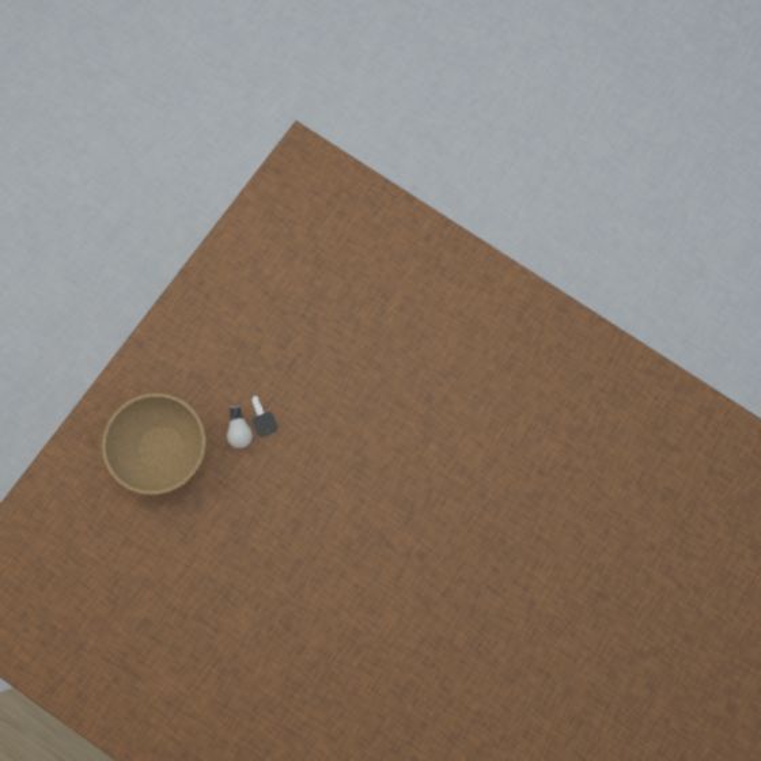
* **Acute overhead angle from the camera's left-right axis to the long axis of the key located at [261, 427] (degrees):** 68
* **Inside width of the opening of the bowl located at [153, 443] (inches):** 4
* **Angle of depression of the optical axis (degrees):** 77
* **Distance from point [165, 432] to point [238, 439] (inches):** 3
